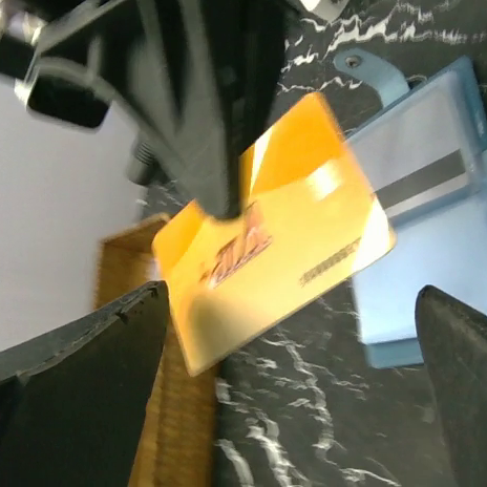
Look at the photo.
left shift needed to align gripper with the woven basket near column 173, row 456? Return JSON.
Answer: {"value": true}
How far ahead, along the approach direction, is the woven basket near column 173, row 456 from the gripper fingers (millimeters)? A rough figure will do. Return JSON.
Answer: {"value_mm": 22}
